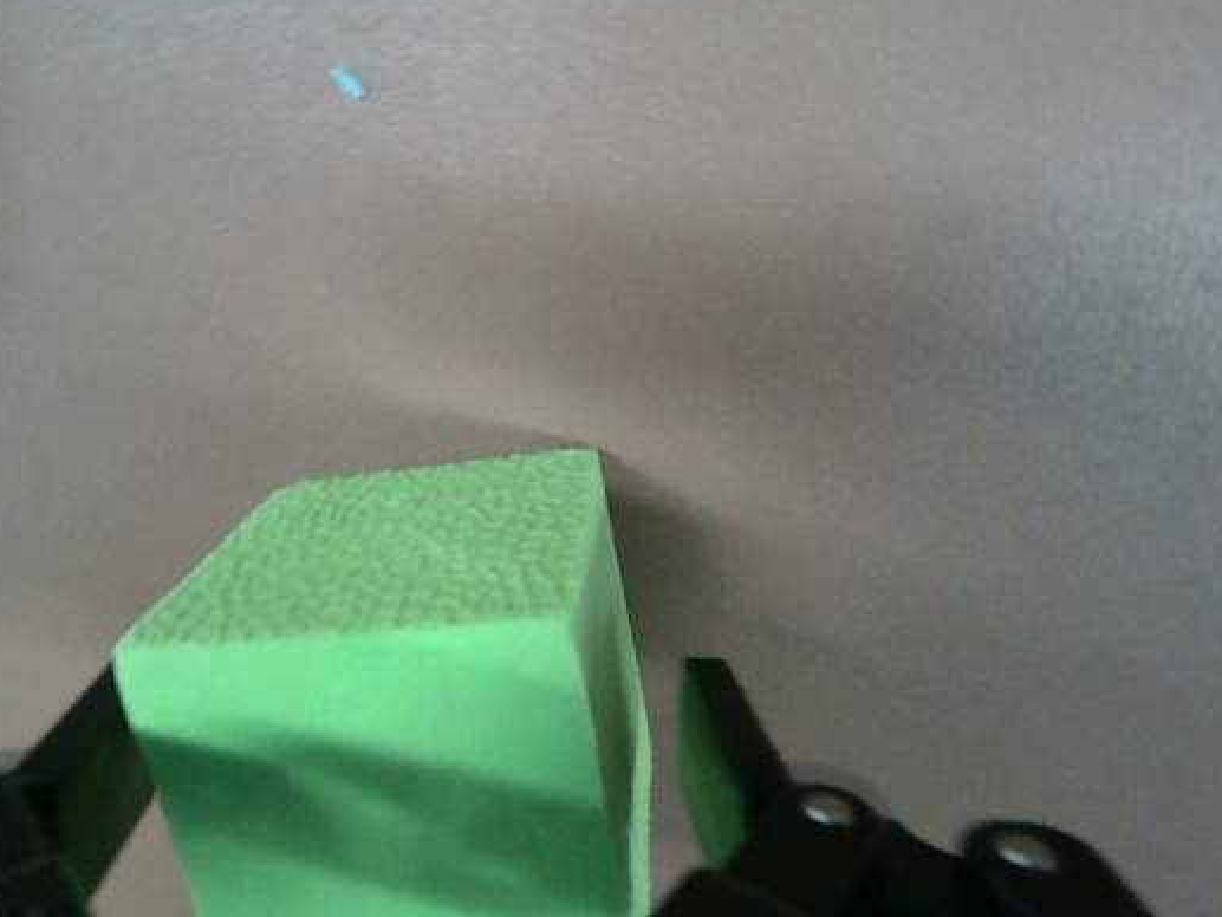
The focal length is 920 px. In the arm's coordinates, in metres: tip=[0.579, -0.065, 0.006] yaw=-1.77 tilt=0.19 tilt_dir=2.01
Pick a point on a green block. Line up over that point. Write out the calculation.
Green block: at (393, 681)
Spot straight below the gripper: (425, 706)
Error right in the image ≈ 0.007 m (measured parallel to the ground, though from here the point appears left of the landing spot)
Error up in the image ≈ 0.034 m
Image right, in the arm's axes = (cos(yaw), sin(yaw)) = (cos(-1.77), sin(-1.77)) = (-0.198, -0.980)
Image up, in the arm's axes = (-sin(yaw), cos(yaw)) = (0.980, -0.198)
Move = error right * image right + error up * image up = 0.007 * (-0.198, -0.980) + 0.034 * (0.980, -0.198) = (0.032, -0.014) m
Target = tip + move = (0.579, -0.065) + (0.032, -0.014) = (0.611, -0.079) m
Distance to move = sqrt(0.032^2 + (-0.014)^2) = 0.035 m
Lined up to begin with (within 0.02 m)? 0.035 >= 0.02, so no
